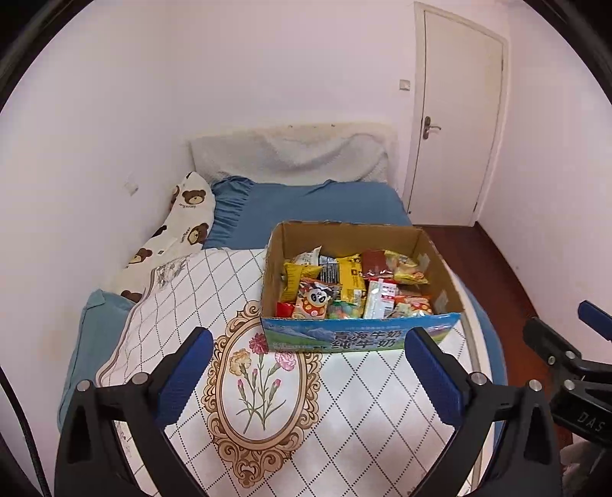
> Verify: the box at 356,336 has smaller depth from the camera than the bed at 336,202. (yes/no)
yes
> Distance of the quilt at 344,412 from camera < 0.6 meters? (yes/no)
yes
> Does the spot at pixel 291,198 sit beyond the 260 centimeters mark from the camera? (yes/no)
no
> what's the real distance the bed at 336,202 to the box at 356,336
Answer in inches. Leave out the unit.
44.3
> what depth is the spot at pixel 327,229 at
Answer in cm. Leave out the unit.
48.0
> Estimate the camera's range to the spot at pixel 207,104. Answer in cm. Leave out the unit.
122.8
